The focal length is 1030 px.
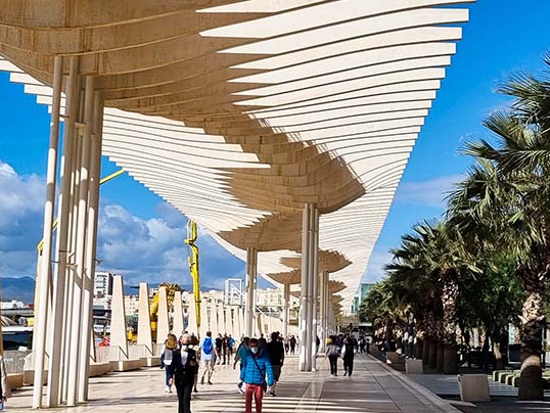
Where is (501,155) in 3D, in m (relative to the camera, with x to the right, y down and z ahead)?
(4.80, -1.08, 22.18)

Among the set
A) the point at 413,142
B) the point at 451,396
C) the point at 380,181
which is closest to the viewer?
the point at 451,396

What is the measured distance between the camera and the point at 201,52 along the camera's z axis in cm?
2072

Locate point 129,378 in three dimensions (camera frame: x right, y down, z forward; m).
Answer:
(-4.73, 5.57, 33.45)

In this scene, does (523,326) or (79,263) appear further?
(523,326)

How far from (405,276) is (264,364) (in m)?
39.7

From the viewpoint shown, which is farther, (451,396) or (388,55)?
(451,396)

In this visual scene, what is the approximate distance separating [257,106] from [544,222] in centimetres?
784

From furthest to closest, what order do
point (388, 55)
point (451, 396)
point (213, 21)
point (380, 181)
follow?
1. point (380, 181)
2. point (451, 396)
3. point (388, 55)
4. point (213, 21)

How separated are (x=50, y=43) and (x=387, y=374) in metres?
26.4

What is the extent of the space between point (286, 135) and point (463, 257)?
8.96 meters

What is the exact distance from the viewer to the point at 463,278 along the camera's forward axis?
1845 inches

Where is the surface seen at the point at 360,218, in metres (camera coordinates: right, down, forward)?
(4.95, 0.67, 60.57)

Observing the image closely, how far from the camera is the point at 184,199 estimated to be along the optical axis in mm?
50612

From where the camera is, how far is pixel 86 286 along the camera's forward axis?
2153 cm

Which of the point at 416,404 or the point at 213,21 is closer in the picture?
the point at 213,21

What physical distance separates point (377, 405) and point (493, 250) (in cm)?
1122

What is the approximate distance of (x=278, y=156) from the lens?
34570 millimetres

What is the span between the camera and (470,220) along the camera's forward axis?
32.1 meters

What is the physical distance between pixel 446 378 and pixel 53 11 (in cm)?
2634

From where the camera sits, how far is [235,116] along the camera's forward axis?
91.9 ft

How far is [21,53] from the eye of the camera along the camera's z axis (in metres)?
22.5

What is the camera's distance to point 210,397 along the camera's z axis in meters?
25.7
